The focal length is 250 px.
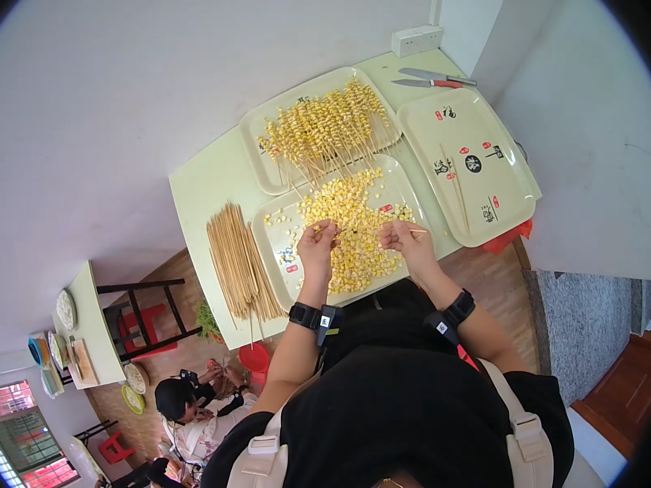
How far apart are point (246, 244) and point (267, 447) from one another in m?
0.494

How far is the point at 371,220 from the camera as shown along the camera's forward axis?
551 mm

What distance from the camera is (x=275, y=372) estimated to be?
0.363 m

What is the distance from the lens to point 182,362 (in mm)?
1425

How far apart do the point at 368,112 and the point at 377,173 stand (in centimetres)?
16.4

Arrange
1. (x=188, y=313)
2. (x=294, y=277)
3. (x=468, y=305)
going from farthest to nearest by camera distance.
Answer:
(x=188, y=313) > (x=294, y=277) > (x=468, y=305)

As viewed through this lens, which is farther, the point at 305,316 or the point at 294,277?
the point at 294,277

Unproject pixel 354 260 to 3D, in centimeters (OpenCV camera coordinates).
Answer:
(6.4, 3.7, 55.2)

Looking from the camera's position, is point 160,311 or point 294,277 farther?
point 160,311

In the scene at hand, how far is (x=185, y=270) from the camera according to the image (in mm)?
1440

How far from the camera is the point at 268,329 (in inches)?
23.60

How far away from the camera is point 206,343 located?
1.379 metres

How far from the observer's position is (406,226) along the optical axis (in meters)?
0.401

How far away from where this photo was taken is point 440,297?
1.207 ft

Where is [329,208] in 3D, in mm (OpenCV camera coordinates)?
(9, -82, 570)

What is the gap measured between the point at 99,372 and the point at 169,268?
2.677ft

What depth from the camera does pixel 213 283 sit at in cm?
62.6

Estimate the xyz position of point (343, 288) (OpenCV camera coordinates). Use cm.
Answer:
(4.1, 10.0, 55.6)

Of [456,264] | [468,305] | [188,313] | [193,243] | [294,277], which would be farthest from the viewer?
[188,313]

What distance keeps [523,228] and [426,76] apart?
73.7 centimetres

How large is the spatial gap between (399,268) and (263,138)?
47.0 centimetres

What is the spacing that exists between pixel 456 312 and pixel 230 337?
557 mm

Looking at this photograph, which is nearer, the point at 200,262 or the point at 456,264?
the point at 200,262
